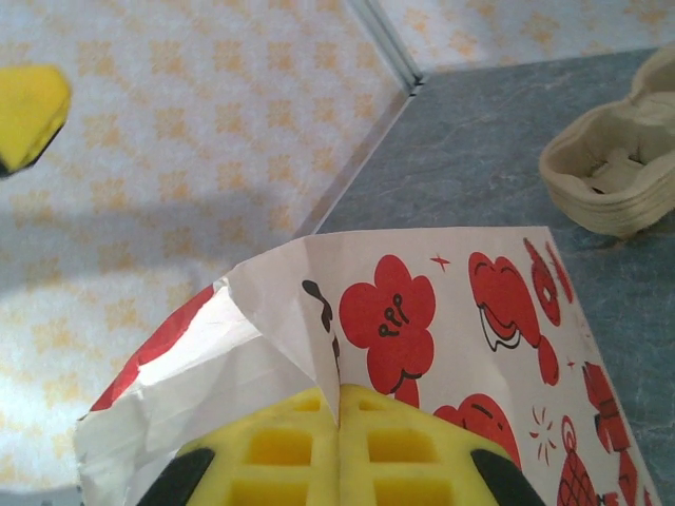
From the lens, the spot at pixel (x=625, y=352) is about thirty-four centimetres away.
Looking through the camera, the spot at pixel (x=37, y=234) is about fifty-seven centimetres away.
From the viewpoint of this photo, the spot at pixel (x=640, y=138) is thirty-seven centimetres away.
